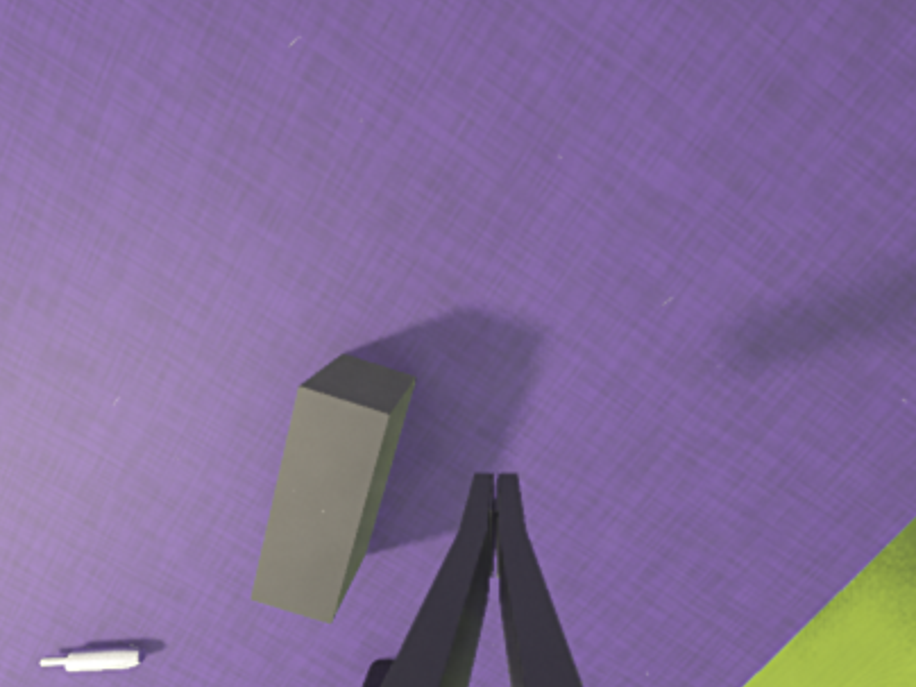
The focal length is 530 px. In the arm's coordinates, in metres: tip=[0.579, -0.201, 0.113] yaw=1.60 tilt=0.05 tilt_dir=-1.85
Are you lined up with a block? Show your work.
Block: at (329, 484)
Where the gripper would land: (509, 419)
Offset right in the image ≈ -0.066 m
Offset up in the image ≈ -0.009 m
Image right, in the arm's axes = (cos(yaw), sin(yaw)) = (cos(1.60), sin(1.60)) = (-0.029, 1.000)
Image up, in the arm's axes = (-sin(yaw), cos(yaw)) = (-1.000, -0.029)
Move = offset right × image right + offset up × image up = -0.066 × (-0.029, 1.000) + (-0.009) × (-1.000, -0.029) = (0.011, -0.066) m
Target = tip + move = (0.579, -0.201) + (0.011, -0.066) = (0.590, -0.267) m
Length of the move = √(0.011² + (-0.066)²) = 0.067 m
Lined up (within 0.02 m)? 0.067 ≥ 0.02, so no
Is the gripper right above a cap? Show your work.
Cap: at (372, 685)
Where the gripper would land: (509, 419)
Offset right in the image ≈ -0.067 m
Offset up in the image ≈ -0.135 m
Image right, in the arm's axes = (cos(yaw), sin(yaw)) = (cos(1.60), sin(1.60)) = (-0.029, 1.000)
Image up, in the arm's axes = (-sin(yaw), cos(yaw)) = (-1.000, -0.029)
Move = offset right × image right + offset up × image up = -0.067 × (-0.029, 1.000) + (-0.135) × (-1.000, -0.029) = (0.137, -0.063) m
Target = tip + move = (0.579, -0.201) + (0.137, -0.063) = (0.716, -0.264) m
Length of the move = √(0.137² + (-0.063)²) = 0.151 m
Lined up (within 0.02 m)? 0.151 ≥ 0.02, so no
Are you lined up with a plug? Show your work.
Plug: at (98, 658)
Where the gripper would land: (509, 419)
Offset right in the image ≈ -0.214 m
Offset up in the image ≈ -0.133 m
Image right, in the arm's axes = (cos(yaw), sin(yaw)) = (cos(1.60), sin(1.60)) = (-0.029, 1.000)
Image up, in the arm's axes = (-sin(yaw), cos(yaw)) = (-1.000, -0.029)
Move = offset right × image right + offset up × image up = -0.214 × (-0.029, 1.000) + (-0.133) × (-1.000, -0.029) = (0.139, -0.210) m
Target = tip + move = (0.579, -0.201) + (0.139, -0.210) = (0.718, -0.411) m
Length of the move = √(0.139² + (-0.210)²) = 0.252 m
Lined up (within 0.02 m)? 0.252 ≥ 0.02, so no
